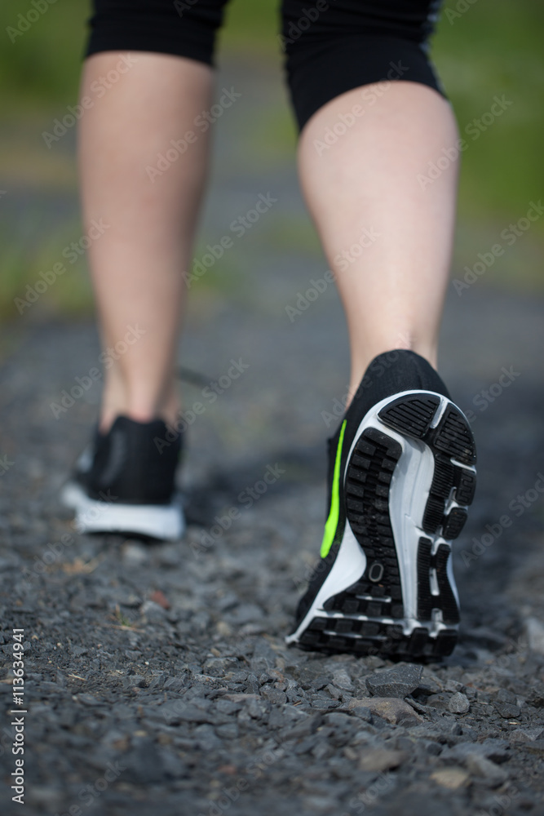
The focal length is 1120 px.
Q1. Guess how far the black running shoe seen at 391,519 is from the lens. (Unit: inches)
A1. Around 27.5in.

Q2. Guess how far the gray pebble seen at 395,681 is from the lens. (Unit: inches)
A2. Around 27.5in.

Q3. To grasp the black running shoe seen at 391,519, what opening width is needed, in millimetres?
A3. 83mm or so.

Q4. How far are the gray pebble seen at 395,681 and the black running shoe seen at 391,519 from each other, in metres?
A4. Straight line: 0.102m.

